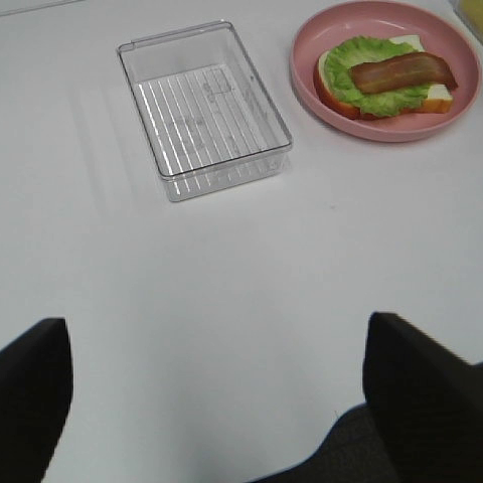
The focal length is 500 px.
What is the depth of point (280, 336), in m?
0.420
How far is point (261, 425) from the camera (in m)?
0.383
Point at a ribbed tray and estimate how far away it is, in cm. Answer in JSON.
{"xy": [203, 111], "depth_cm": 55.6}
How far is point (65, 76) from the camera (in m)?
0.583
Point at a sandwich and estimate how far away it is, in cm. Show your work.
Position in the image: (384, 78)
Edge pixels: (314, 80), (452, 74)
Size in the image = √((452 − 314)² + (80 − 74)²) = 138 px
True size ≈ 15.0 cm
Depth = focal length × true size / size in the image = 500 × 15.0 / 138 = 54.3 cm
